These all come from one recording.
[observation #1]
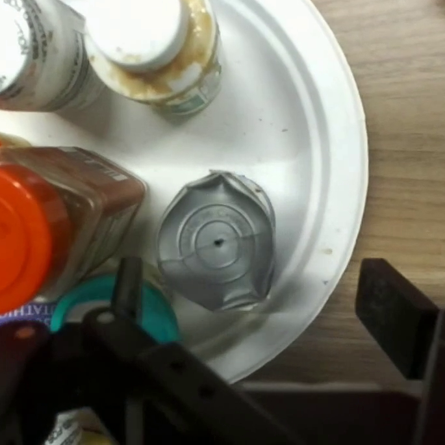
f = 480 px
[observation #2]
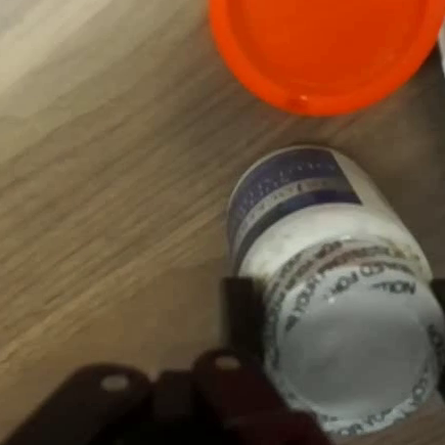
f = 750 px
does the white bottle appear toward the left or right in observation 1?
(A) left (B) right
A
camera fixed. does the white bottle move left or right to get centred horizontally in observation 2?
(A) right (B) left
B
